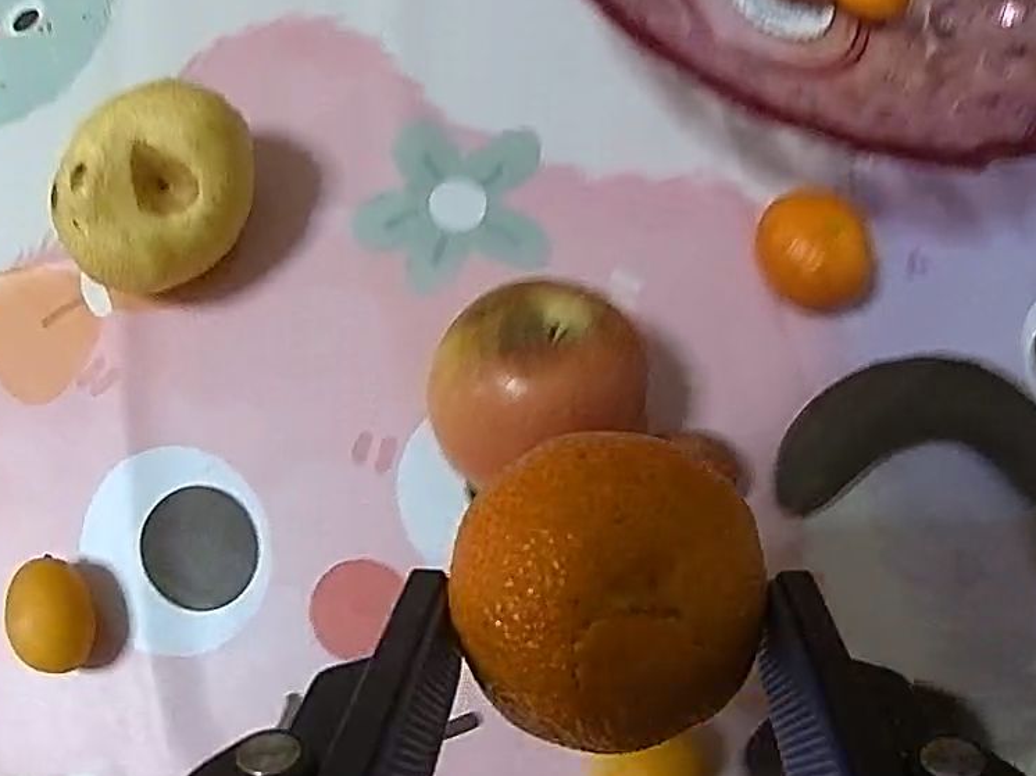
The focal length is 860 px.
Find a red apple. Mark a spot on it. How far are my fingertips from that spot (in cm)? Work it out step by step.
Where the fingertips would meet: at (597, 604), depth ≈ 13.1 cm
Red apple: at (536, 363), depth ≈ 23.5 cm
Forward = object depth - fingertip depth = 23.5 - 13.1 = 10.4 cm
Right of the fingertips ≈ -1.7 cm
Down from the fingertips ≈ -4.0 cm
Total distance = √(forward² + right² + down²) = √(10.4² + (-1.7)² + (-4.0)²) = 11.3 cm
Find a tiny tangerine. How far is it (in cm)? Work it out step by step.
Pixel: (814, 245)
Edges: (815, 188), (815, 310)
Size in the image = 310 - 188 = 122 px
Real size ≈ 4.5 cm
Depth = focal length · real size / size in the image = 860 · 4.5 / 122 = 31.7 cm
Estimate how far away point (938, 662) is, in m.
0.289
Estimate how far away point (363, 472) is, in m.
0.270
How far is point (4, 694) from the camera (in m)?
0.219
